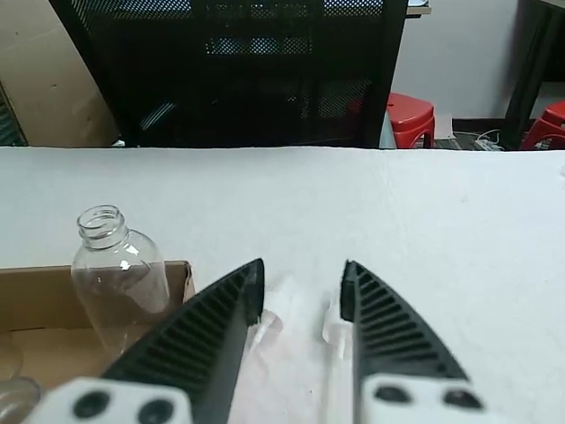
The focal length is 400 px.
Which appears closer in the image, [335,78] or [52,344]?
[52,344]

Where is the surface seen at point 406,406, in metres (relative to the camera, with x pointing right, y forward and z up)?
(0.021, 0.071, -0.035)

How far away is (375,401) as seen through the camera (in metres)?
0.07

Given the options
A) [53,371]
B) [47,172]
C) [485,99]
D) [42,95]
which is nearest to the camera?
[53,371]

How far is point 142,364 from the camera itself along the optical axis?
0.09 m

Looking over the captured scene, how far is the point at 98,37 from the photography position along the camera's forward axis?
0.55 metres

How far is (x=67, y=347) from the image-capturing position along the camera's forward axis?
25.3 cm

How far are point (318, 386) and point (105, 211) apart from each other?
6.01 inches

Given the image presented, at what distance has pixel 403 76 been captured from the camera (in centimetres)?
215.7

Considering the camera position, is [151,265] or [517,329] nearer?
[151,265]

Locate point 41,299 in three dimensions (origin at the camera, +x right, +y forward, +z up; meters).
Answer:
(-0.152, 0.245, -0.053)

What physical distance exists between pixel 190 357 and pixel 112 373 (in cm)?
1.6

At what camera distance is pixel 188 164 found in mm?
451

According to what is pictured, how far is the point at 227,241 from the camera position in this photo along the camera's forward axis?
34.2 centimetres

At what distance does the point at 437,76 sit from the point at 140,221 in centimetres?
214.2

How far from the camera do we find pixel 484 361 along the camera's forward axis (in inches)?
9.72

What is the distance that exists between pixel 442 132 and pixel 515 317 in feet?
7.20
